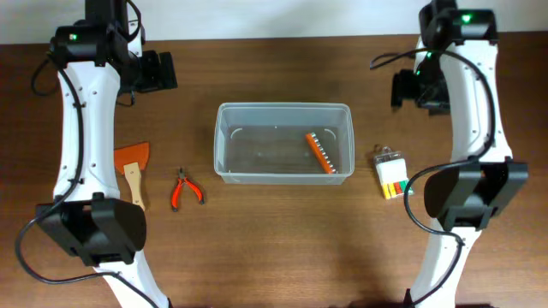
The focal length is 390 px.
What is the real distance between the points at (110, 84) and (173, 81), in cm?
20.1
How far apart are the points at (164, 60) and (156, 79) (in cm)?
4.9
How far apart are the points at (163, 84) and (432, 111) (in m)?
0.53
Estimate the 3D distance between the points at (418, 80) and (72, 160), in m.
0.57
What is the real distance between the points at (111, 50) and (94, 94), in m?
0.07
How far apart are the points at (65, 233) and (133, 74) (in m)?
0.28
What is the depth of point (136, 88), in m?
0.69
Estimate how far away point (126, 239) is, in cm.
49.3
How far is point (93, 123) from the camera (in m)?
0.48
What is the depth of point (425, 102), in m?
0.73
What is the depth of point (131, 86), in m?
0.67
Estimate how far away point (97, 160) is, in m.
0.47
